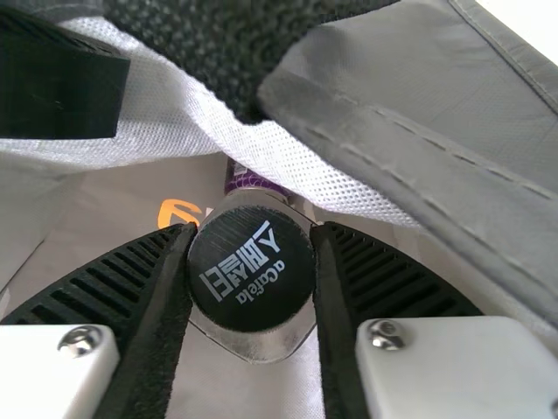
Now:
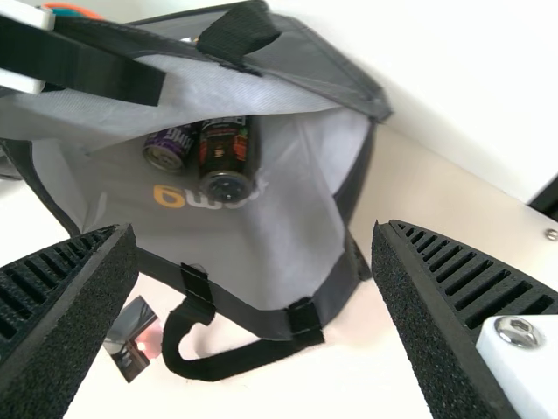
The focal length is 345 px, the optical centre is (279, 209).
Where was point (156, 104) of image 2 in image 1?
[111, 134]
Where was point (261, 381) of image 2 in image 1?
out of view
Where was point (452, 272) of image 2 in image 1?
on the gripper
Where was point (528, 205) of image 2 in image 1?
out of view
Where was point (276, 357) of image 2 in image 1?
out of view
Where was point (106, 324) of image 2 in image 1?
on the gripper
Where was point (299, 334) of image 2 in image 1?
out of view
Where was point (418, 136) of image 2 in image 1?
out of view
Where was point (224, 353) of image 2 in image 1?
out of view
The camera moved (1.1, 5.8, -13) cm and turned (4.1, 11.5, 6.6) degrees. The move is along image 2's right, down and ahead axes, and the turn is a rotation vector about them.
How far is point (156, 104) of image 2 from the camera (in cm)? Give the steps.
Same point in image 1: (111, 134)
Lens distortion: small
Without the rotation = (111, 134) rotated by (-4.1, -11.5, -6.6) degrees = (10, 178)
Shift in x = 10 - 156 = -146 px
Pixels from centre = 10 - 279 = -269 px
Depth = (focal length × move right - pixels from centre × move ahead) / shift = (345 × 1.1 - (-269) × (-13)) / (-146) = (379.5 - 3497) / (-146) = -3117.5 / (-146) = 21.4 cm
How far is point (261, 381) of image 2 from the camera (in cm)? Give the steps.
Same point in image 1: out of view, so can't triangulate
Estimated depth ≈ 33.1 cm
